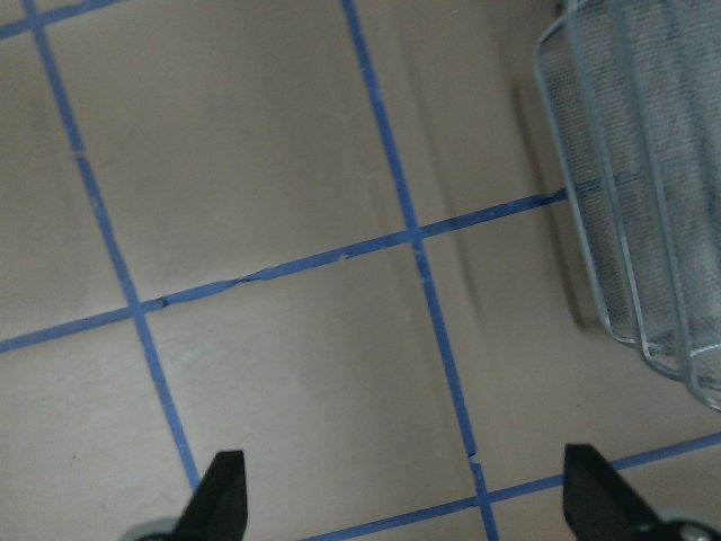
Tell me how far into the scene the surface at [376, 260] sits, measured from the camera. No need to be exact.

It's 43 cm away.

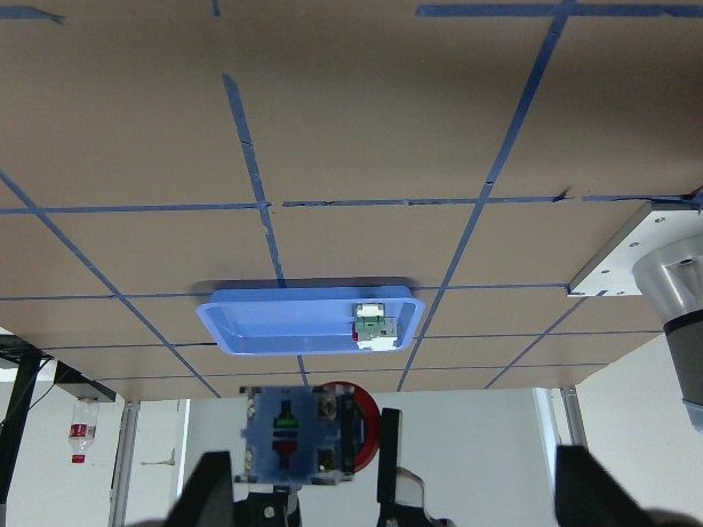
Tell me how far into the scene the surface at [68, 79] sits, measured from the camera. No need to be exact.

It's 40 cm away.

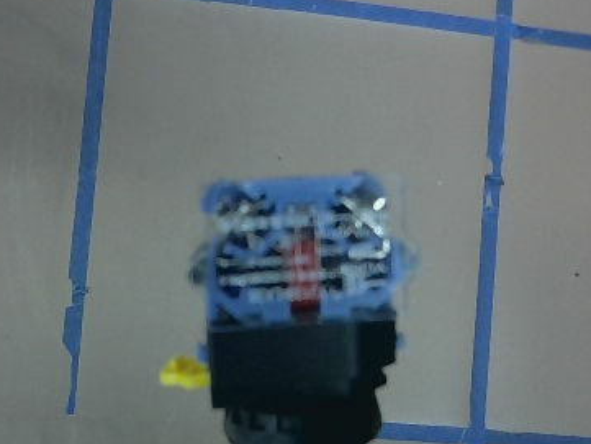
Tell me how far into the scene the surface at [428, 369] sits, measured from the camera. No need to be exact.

It's 45 cm away.

